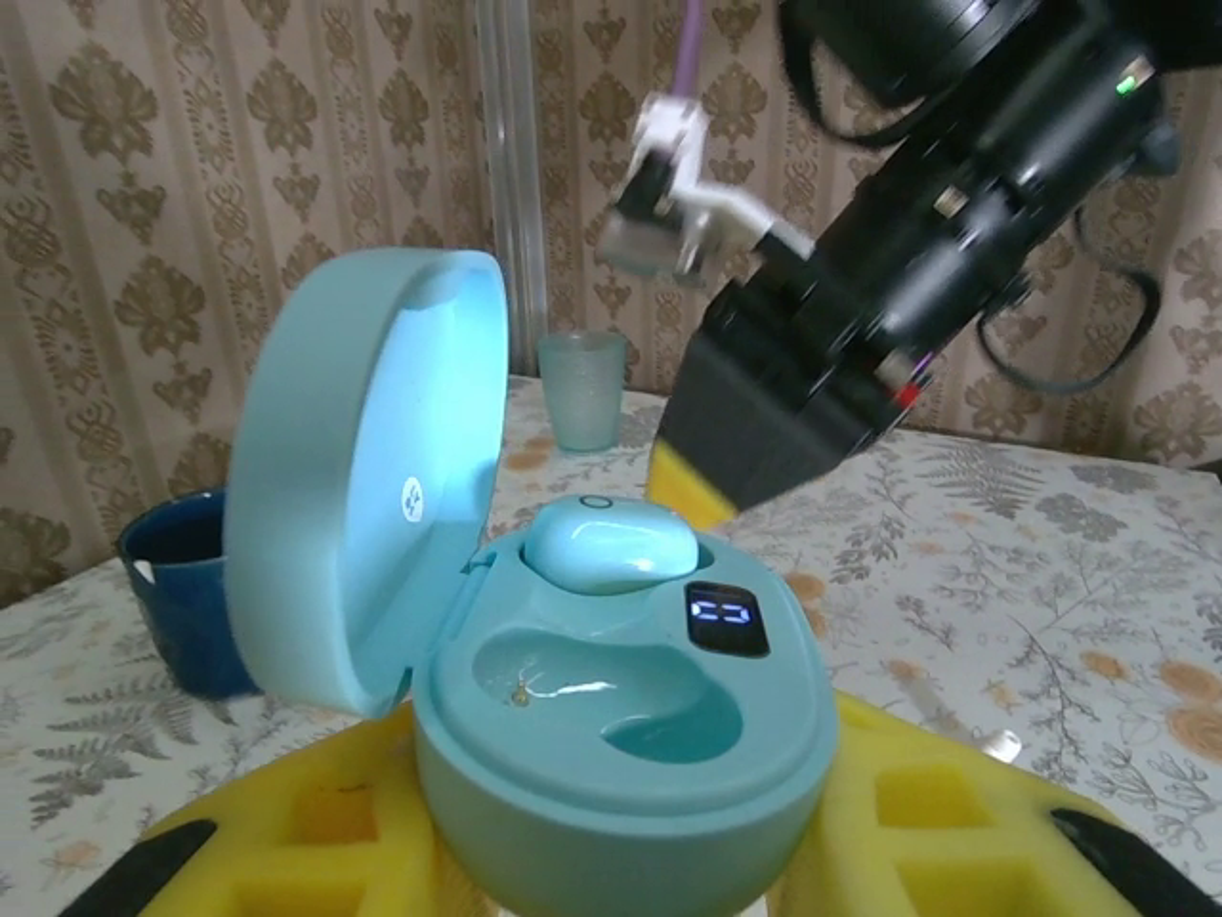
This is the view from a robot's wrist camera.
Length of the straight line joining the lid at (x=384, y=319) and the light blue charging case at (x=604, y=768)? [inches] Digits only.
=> 1.4
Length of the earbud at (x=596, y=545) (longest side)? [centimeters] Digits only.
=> 2.1
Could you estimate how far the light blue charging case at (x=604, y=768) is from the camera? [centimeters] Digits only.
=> 5.5
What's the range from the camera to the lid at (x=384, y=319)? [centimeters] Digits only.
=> 5.2
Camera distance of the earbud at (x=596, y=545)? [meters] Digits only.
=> 0.085
